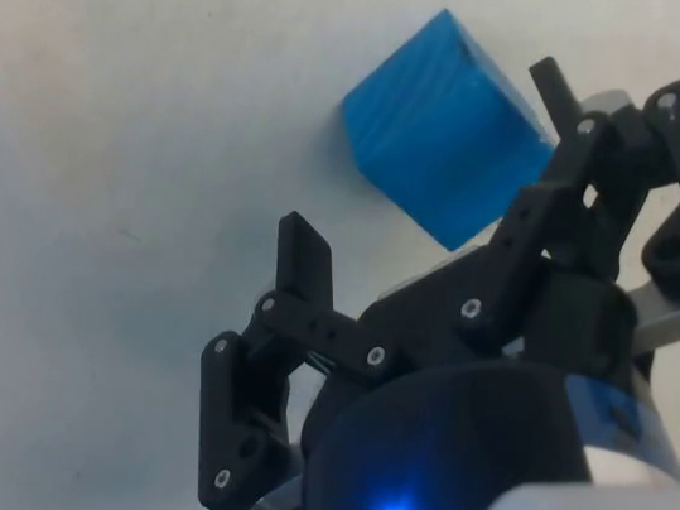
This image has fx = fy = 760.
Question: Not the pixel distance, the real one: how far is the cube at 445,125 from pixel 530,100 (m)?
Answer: 0.066

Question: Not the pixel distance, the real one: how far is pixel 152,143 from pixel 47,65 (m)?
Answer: 0.044

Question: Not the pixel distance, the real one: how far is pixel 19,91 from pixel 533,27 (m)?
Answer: 0.179

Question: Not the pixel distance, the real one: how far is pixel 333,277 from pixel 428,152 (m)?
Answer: 0.102

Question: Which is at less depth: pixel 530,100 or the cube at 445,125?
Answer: cube at 445,125

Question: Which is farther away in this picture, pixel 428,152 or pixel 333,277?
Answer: pixel 333,277

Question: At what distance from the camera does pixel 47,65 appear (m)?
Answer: 0.262

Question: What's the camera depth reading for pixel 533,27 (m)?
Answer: 0.270

